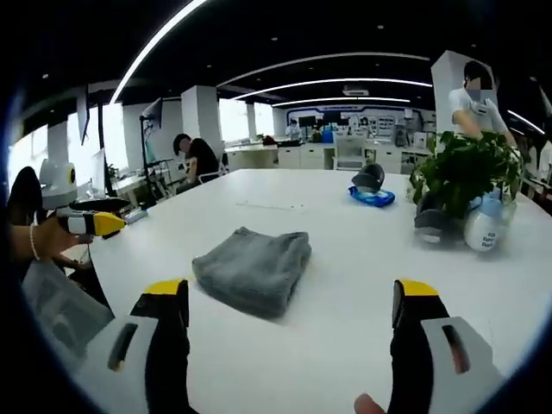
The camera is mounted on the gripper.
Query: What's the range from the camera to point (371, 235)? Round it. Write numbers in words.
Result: Forty-two centimetres.
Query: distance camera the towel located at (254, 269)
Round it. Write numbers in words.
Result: Twenty-nine centimetres.
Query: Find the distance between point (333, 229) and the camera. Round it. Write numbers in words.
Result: Forty-six centimetres.
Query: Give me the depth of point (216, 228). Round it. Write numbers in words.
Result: Fifty-two centimetres.
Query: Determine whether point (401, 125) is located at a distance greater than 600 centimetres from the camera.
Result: No.
